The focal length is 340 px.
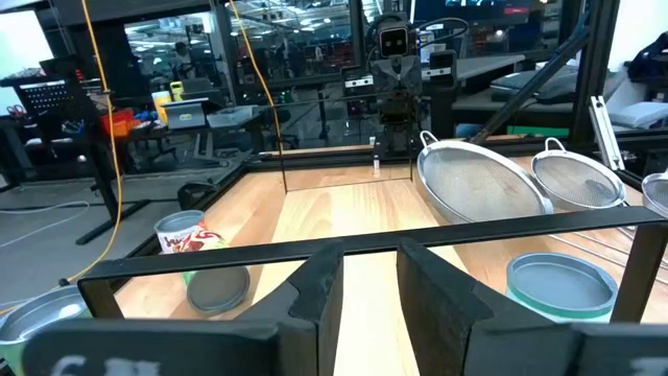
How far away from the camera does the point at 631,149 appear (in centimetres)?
65.8

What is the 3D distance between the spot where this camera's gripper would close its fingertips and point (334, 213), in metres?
0.37

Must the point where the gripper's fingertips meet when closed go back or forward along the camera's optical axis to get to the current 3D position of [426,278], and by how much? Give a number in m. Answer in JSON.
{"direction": "back", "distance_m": 0.032}

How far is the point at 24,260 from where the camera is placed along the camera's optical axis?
2194 millimetres

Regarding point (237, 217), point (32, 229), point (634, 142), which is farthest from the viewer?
point (32, 229)

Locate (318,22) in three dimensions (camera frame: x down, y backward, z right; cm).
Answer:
(-158.2, -314.8, -17.2)

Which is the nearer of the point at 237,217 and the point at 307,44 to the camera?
the point at 237,217

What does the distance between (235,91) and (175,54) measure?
686mm

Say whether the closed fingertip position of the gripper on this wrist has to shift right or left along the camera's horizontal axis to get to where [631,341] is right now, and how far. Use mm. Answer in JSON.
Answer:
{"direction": "right", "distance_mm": 21}

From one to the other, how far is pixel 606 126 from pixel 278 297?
0.77m

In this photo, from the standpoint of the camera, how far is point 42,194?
3405 millimetres

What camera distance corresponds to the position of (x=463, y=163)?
0.51 meters

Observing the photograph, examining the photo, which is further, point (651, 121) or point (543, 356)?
point (651, 121)

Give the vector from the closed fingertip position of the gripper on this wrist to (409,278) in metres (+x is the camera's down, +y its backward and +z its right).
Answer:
(0.004, 0.020, 0.009)

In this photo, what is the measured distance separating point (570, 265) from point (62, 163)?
4.48m

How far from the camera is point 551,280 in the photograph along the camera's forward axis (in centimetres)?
23.7

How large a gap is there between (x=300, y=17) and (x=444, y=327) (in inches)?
138.13

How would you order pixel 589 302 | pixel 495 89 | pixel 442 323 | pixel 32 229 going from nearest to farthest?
1. pixel 442 323
2. pixel 589 302
3. pixel 495 89
4. pixel 32 229

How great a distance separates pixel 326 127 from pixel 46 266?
2486 millimetres

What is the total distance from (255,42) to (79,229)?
7.180 feet

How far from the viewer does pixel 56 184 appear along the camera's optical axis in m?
3.68

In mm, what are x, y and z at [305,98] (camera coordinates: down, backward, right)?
(-933, -3396, -320)

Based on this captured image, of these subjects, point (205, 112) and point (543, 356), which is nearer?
point (543, 356)

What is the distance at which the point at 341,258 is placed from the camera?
89 millimetres

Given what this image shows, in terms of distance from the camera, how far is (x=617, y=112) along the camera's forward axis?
3.453ft

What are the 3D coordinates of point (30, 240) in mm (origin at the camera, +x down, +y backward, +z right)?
(363, -2469, -2263)

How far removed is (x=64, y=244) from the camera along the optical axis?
7.673 ft
